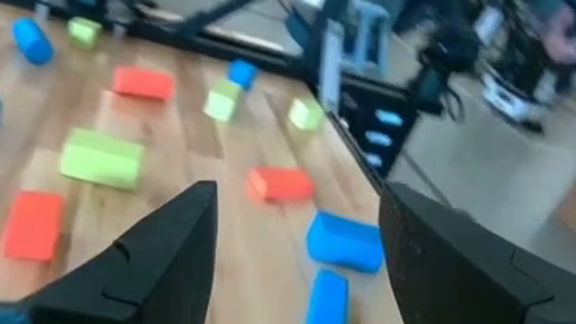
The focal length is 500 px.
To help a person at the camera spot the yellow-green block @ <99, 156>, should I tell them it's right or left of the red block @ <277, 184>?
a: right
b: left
b
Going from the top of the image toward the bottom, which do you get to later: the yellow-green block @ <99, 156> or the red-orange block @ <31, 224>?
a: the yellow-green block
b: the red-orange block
b
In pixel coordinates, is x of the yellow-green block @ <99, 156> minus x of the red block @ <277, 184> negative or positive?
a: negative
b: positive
a
